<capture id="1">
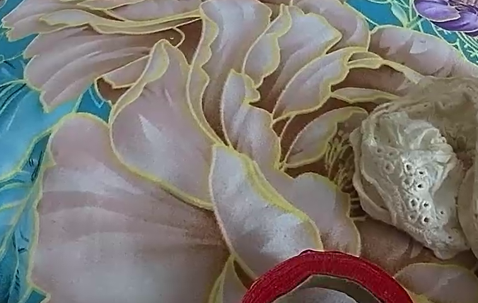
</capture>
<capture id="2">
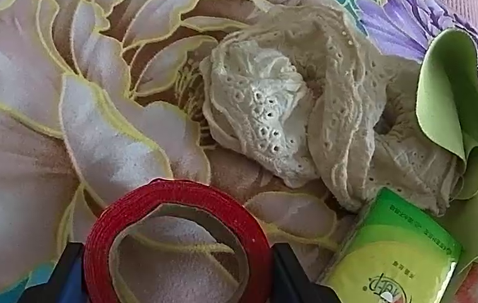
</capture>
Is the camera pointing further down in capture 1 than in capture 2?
no
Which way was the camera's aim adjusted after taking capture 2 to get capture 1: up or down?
up
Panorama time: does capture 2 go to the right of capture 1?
yes
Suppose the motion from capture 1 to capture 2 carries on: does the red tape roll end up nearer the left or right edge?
left
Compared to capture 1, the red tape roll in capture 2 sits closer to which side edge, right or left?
left
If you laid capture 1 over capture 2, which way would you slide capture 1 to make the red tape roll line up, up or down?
up
